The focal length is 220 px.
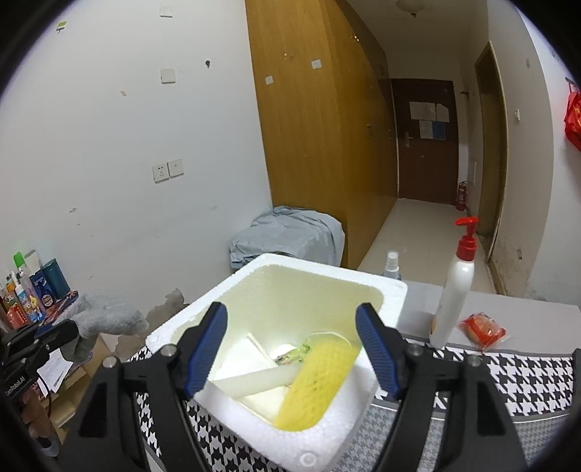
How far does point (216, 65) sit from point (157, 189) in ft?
2.81

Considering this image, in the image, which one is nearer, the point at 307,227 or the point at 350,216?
the point at 307,227

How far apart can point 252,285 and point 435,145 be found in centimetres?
372.2

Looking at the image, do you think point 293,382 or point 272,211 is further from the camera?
point 272,211

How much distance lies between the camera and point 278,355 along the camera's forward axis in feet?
0.94

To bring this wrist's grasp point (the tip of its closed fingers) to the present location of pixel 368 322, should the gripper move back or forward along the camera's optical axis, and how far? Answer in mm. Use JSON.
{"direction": "back", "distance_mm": 37}

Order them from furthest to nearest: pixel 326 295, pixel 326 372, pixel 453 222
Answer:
pixel 453 222
pixel 326 295
pixel 326 372

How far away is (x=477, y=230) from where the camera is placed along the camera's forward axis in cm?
198.6

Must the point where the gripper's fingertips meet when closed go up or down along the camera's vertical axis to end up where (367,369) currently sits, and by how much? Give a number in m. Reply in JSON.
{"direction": "down", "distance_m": 0.039}

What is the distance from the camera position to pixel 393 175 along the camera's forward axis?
2.89 m

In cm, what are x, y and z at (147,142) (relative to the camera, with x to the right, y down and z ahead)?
(-68.6, -50.1, 81.1)

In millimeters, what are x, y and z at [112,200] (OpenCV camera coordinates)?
(-792, -208, 735)

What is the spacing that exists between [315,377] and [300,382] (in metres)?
0.01

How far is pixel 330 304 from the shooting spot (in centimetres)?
22.8

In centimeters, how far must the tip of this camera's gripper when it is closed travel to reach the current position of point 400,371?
7.7

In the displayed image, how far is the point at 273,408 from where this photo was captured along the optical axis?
174 mm

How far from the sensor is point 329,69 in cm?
97.6

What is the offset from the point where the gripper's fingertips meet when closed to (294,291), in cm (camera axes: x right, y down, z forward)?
(0.3, 1.3, 11.8)

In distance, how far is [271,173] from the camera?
1.56 m

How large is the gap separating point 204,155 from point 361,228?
1.28 meters

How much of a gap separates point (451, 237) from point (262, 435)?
8.772ft

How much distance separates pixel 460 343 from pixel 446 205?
355.4 cm

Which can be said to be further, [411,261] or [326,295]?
[411,261]

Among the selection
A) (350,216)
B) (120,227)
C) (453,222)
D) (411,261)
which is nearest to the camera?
(120,227)

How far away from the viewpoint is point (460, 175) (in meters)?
2.62

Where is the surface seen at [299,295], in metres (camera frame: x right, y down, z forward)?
(0.010, 0.054, 0.246)

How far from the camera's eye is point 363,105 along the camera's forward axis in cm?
146.1
